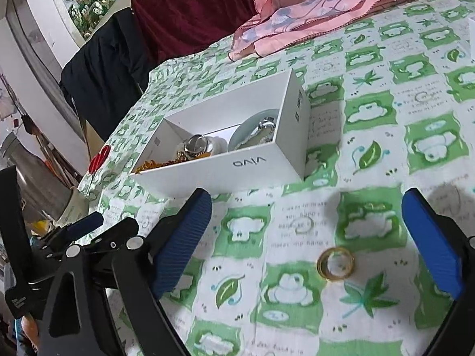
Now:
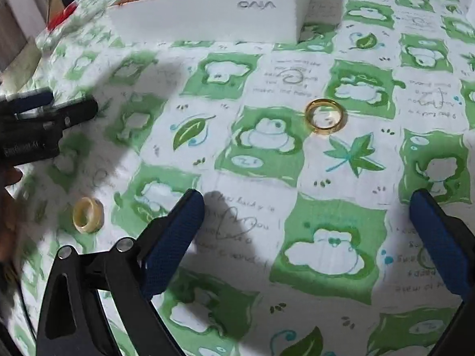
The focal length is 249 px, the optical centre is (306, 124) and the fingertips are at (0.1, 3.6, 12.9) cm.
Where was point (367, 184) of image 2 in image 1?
[382, 321]
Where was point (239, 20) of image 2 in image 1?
[242, 173]
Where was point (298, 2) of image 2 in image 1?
[286, 146]
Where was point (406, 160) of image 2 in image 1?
[422, 287]
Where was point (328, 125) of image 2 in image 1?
[342, 272]
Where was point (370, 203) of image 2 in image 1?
[386, 337]
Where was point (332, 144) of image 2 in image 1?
[346, 290]
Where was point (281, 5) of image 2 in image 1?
[270, 157]
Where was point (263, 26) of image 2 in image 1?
[266, 173]
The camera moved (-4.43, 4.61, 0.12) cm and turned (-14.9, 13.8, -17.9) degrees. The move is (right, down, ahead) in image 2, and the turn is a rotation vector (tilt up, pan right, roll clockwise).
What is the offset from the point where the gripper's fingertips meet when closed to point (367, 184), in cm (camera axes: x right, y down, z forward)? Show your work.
Same point in image 1: (382, 321)
Lens distortion: noticeable, but triangulation still works here
Corrected for the turn = (382, 321) rotated by (14.9, -13.8, 17.9) degrees = (270, 233)
Parallax in x = 270 - 367 = -97 px
Pixels from centre = 270 - 306 = -36 px
Depth = (focal length * move right - pixels from centre * move ahead) / parallax = (249 * (-4.43) - (-36) * 0.12) / (-97) = (-1103.07 - (-4.32)) / (-97) = -1098.75 / (-97) = 11.3 cm
Right of the camera ≈ 2.9 cm
Down from the camera ≈ 2.8 cm
From the fingertips = (right, down, depth) - fingertips = (2.9, 2.8, 11.3) - (0.1, 3.6, 12.9) = (2.8, -0.8, -1.6) cm
Would the fingertips close on that exact spot? maybe
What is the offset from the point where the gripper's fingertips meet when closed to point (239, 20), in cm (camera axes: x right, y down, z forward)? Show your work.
Same point in image 1: (242, 173)
Lens distortion: noticeable, but triangulation still works here
Corrected for the turn = (242, 173) rotated by (14.9, -13.8, 17.9) degrees = (171, 76)
Parallax in x = 171 - 239 = -68 px
Pixels from centre = 171 - 306 = -135 px
Depth = (focal length * move right - pixels from centre * move ahead) / parallax = (249 * (-4.43) - (-135) * 0.12) / (-68) = (-1103.07 - (-16.2)) / (-68) = -1086.87 / (-68) = 16.0 cm
Right of the camera ≈ -4.7 cm
Down from the camera ≈ -7.3 cm
From the fingertips = (right, down, depth) - fingertips = (-4.7, -7.3, 16.0) - (0.1, 3.6, 12.9) = (-4.8, -10.9, 3.1) cm
Would the fingertips close on that exact spot? no
